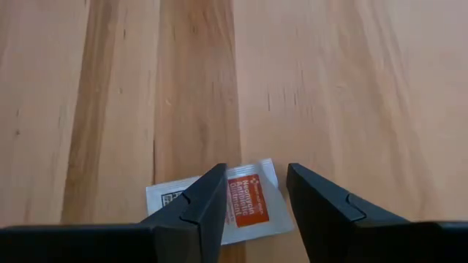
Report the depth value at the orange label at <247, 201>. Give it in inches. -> It's 4.1 in away.
